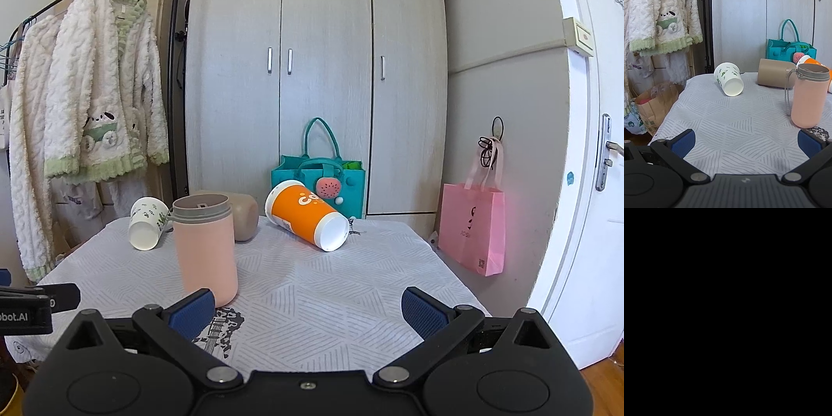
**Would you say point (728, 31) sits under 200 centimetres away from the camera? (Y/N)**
Y.

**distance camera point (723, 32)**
Somewhere near 93.1 centimetres.

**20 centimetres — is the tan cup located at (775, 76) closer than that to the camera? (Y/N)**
N.

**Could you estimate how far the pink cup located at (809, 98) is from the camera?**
It's 24.0 centimetres away.

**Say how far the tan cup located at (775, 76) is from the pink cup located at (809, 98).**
Roughly 17.4 centimetres.

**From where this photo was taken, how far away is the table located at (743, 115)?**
Close to 32.4 centimetres.

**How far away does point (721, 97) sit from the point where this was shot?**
Roughly 39.6 centimetres.

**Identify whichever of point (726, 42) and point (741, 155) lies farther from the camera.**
Point (726, 42) is the farther one.

